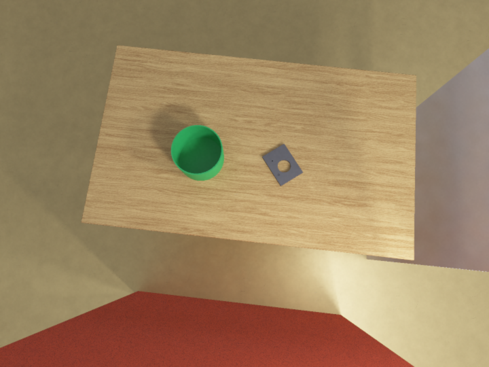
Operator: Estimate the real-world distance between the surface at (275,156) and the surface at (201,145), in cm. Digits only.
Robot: 22.3
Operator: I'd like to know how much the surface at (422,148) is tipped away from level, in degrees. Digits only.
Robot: 90
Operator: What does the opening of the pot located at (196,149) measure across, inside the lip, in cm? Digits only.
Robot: 13.3
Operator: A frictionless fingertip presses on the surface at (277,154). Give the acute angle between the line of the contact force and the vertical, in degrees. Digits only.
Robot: 0
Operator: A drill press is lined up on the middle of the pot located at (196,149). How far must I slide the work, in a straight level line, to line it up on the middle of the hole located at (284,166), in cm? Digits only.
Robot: 24.6
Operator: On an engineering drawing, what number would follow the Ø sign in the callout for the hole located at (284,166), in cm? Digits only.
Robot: 3.9
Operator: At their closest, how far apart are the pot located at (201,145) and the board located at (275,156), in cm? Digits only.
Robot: 11.2
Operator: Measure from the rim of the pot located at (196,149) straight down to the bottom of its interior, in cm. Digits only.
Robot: 9.0
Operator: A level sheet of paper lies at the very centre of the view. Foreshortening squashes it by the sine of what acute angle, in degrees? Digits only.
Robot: 79
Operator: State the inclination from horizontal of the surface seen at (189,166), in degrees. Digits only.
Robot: 0
